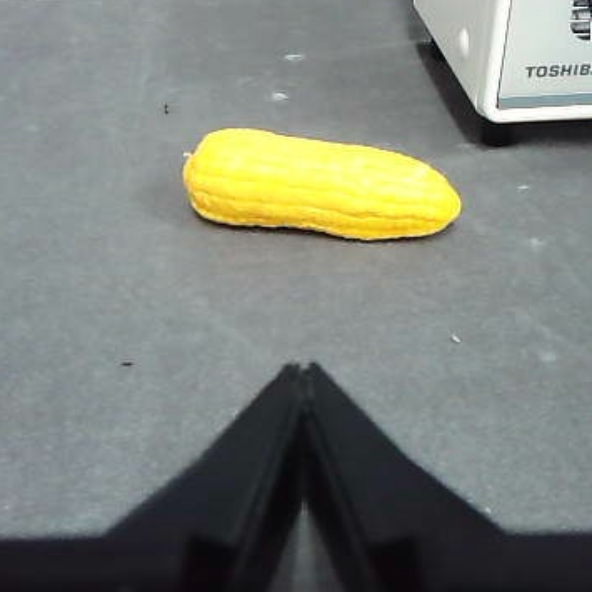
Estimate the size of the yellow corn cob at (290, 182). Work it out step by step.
Real span ≈ 13.4 cm
Edge pixels: (183, 170), (458, 202)
Apparent span = √((458 - 183)² + (202 - 170)²) = 277 px
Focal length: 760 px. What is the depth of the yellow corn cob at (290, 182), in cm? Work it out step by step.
Depth = focal length × real span / apparent span = 760 × 13.4 / 277 = 36.8 cm
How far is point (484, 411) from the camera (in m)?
0.276
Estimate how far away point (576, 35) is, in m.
0.396
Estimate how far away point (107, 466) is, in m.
0.259
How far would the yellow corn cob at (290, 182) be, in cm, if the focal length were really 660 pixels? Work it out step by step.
Depth = focal length × real span / apparent span = 660 × 13.4 / 277 = 31.9 cm
